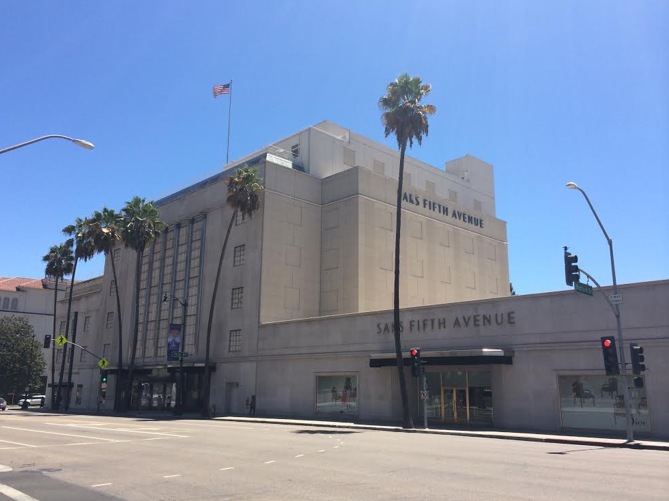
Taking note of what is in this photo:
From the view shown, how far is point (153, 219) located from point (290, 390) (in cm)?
2226

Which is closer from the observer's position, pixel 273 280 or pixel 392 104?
pixel 392 104

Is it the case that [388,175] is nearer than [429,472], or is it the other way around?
[429,472]

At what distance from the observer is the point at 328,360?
1548 inches

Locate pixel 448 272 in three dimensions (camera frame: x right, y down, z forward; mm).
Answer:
(11046, 2088, 54472)

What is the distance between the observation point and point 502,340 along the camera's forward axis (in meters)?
30.3

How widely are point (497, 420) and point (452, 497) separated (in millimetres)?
21841

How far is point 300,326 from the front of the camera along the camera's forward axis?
4149 centimetres

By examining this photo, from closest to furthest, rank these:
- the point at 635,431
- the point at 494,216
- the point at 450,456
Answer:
the point at 450,456
the point at 635,431
the point at 494,216

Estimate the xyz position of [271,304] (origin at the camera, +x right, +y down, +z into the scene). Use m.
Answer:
(-5.08, 4.36, 44.98)

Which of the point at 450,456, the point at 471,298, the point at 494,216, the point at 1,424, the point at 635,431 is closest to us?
the point at 450,456

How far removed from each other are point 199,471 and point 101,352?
54206mm

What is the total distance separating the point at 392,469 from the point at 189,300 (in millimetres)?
40588

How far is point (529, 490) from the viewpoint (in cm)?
1064

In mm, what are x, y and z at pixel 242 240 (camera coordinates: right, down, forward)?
(-7878, -845, 47663)

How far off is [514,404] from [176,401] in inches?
1080

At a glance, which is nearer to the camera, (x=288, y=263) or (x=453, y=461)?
(x=453, y=461)

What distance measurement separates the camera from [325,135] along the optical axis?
53.4m

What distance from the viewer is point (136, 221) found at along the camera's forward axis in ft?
168

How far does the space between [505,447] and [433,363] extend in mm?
12313

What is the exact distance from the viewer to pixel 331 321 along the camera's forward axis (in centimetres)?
3966

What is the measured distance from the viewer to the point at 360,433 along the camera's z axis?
27.3m

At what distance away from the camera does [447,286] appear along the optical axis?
54.0 m
